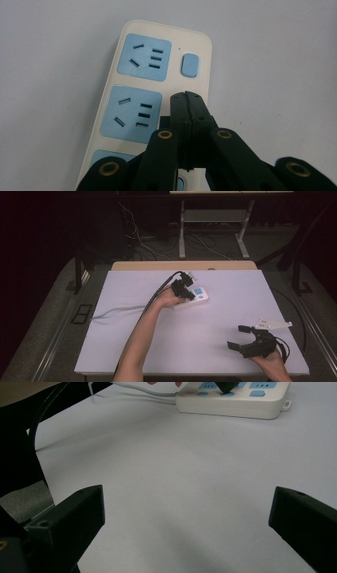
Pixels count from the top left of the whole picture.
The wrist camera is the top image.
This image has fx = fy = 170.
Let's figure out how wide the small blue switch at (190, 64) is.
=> ~12 mm
